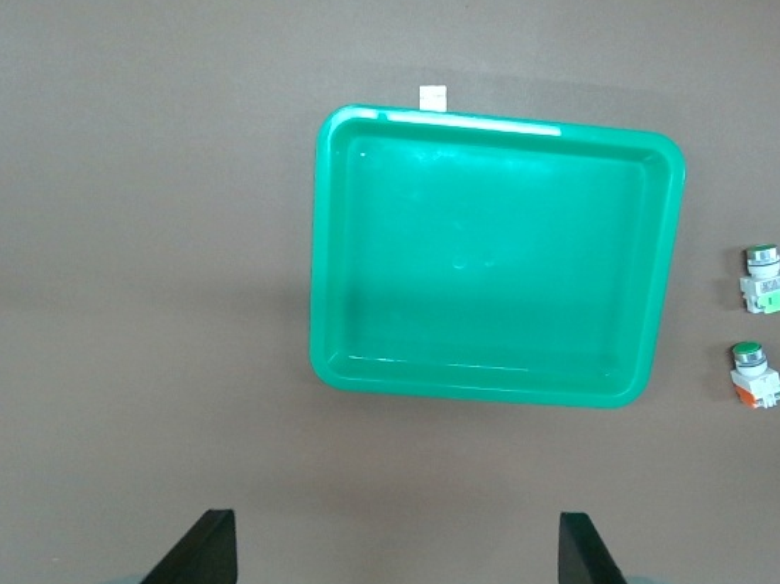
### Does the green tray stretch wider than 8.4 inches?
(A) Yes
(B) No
A

